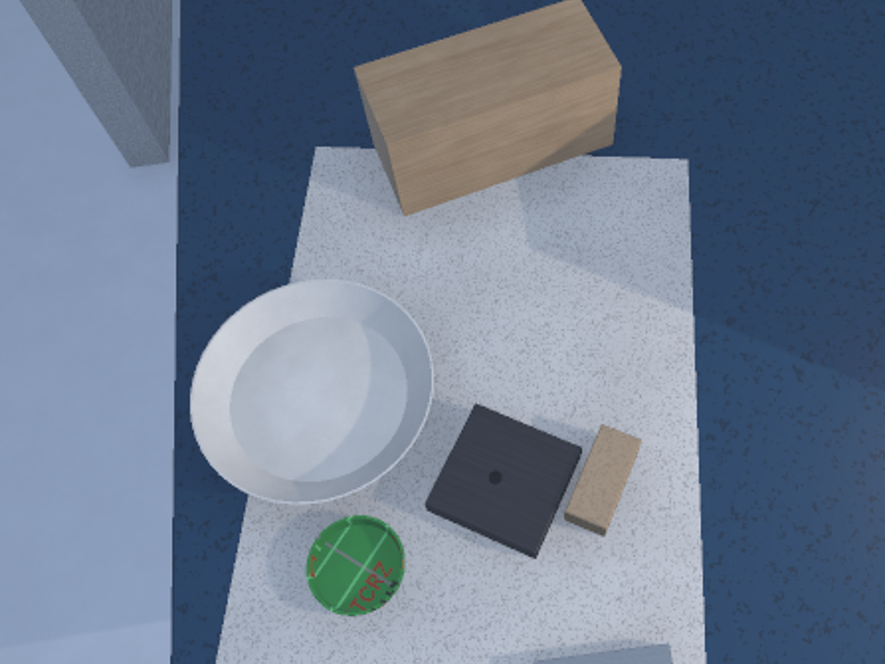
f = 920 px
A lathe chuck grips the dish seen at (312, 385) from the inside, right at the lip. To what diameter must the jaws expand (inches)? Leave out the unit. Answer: 6
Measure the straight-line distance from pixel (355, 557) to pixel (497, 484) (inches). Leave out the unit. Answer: 4
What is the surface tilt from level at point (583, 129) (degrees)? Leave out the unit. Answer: 90
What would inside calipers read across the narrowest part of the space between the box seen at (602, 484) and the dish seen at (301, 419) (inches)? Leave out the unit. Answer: 4
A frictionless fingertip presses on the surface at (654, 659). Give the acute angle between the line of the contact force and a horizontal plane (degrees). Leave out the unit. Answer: 90
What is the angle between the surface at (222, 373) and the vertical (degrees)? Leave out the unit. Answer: 47
